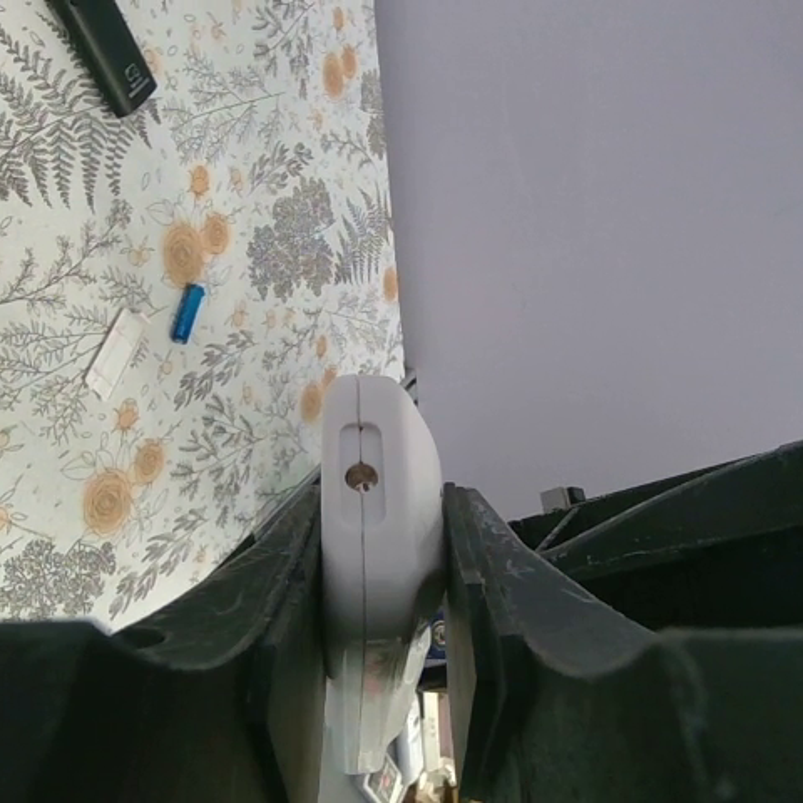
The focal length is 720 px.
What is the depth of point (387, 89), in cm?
78.9
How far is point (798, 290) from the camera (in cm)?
72.7
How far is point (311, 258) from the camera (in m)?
0.658
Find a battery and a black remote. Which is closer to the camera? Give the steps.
Battery: at (189, 301), depth ≈ 49.3 cm
Black remote: at (126, 82), depth ≈ 41.1 cm
Comparison: 41.1 < 49.3
Closer to the camera: black remote
